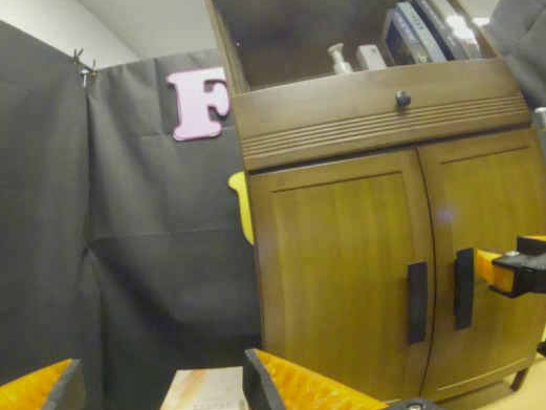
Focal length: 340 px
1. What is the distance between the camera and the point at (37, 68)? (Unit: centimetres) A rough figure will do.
90 cm
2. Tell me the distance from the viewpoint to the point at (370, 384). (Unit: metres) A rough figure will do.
0.48 m
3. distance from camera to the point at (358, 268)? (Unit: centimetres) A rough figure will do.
48 cm
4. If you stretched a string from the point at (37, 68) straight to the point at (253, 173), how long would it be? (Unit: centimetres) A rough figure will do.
102 cm
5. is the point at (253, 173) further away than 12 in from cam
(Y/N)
Y
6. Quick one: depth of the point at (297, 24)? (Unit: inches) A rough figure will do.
35 in
